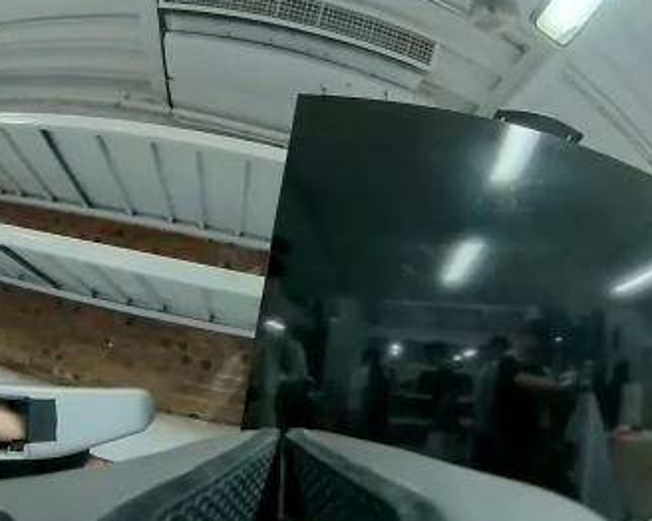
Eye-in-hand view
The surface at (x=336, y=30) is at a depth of 1.17 m.
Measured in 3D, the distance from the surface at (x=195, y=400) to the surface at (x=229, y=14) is 1.67 m.
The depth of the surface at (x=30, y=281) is 0.97 m.
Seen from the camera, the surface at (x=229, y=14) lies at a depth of 1.07 m.
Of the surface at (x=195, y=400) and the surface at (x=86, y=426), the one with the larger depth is the surface at (x=195, y=400).
